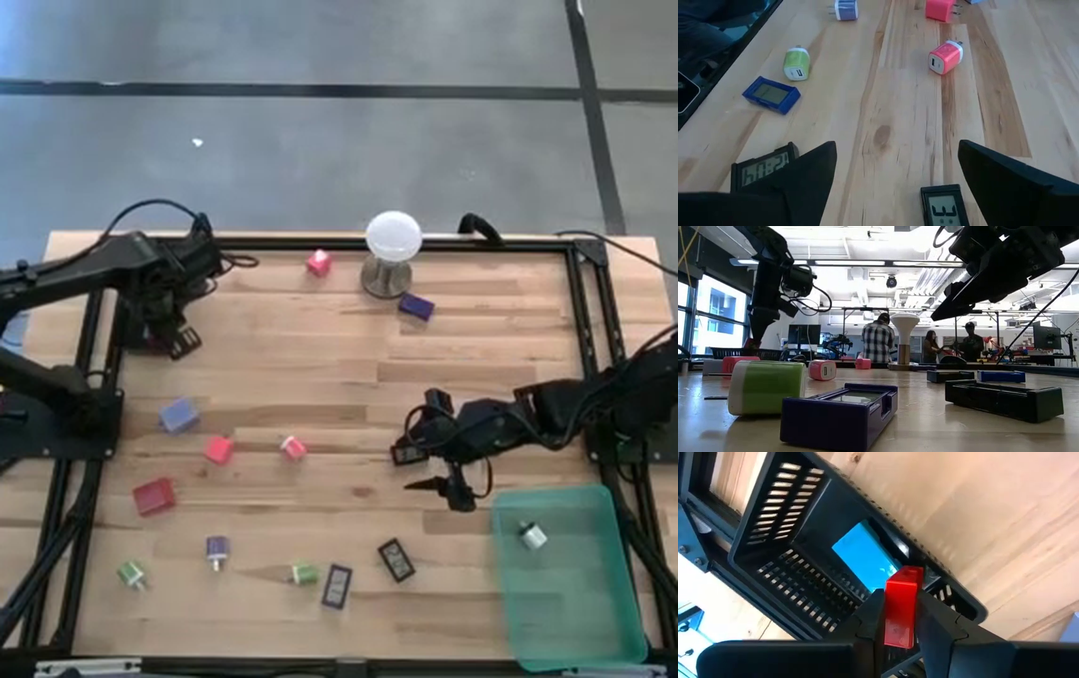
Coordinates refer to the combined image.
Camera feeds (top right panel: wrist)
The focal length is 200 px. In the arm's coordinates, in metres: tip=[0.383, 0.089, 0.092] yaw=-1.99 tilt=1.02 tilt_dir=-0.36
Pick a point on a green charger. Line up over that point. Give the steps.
Green charger: at (796, 64)
Spot straight below the gripper: (904, 198)
Error right in the image ≈ -0.130 m
Error up in the image ≈ 0.158 m
Image right, in the arm's axes = (cos(yaw), sin(yaw)) = (cos(-1.99), sin(-1.99)) = (-0.407, -0.913)
Image up, in the arm's axes = (-sin(yaw), cos(yaw)) = (0.913, -0.407)
Move = error right × image right + error up × image up = -0.130 × (-0.407, -0.913) + 0.158 × (0.913, -0.407) = (0.197, 0.054) m
Goal = tip + move = (0.383, 0.089) + (0.197, 0.054) = (0.580, 0.143) m
Length of the move = √(0.197² + 0.054²) = 0.204 m
Lined up before moving (within 0.02 m)? 0.204 ≥ 0.02, so no
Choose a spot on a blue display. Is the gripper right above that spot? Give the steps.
Blue display: at (772, 94)
Spot straight below the gripper: (904, 198)
Error right in the image ≈ -0.159 m
Error up in the image ≈ 0.122 m
Image right, in the arm's axes = (cos(yaw), sin(yaw)) = (cos(-1.99), sin(-1.99)) = (-0.407, -0.913)
Image up, in the arm's axes = (-sin(yaw), cos(yaw)) = (0.913, -0.407)
Move = error right × image right + error up × image up = -0.159 × (-0.407, -0.913) + 0.122 × (0.913, -0.407) = (0.176, 0.096) m
Goal = tip + move = (0.383, 0.089) + (0.176, 0.096) = (0.559, 0.185) m
Length of the move = √(0.176² + 0.096²) = 0.200 m
Lined up (within 0.02 m)? 0.200 ≥ 0.02, so no
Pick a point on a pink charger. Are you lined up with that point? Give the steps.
Pink charger: at (945, 56)
Spot straight below the gripper: (904, 198)
Error right in the image ≈ 0.060 m
Error up in the image ≈ 0.157 m
Image right, in the arm's axes = (cos(yaw), sin(yaw)) = (cos(-1.99), sin(-1.99)) = (-0.407, -0.913)
Image up, in the arm's axes = (-sin(yaw), cos(yaw)) = (0.913, -0.407)
Move = error right × image right + error up × image up = 0.060 × (-0.407, -0.913) + 0.157 × (0.913, -0.407) = (0.119, -0.119) m
Goal = tip + move = (0.383, 0.089) + (0.119, -0.119) = (0.502, -0.030) m
Length of the move = √(0.119² + (-0.119)²) = 0.168 m
Lined up (within 0.02 m)? 0.168 ≥ 0.02, so no
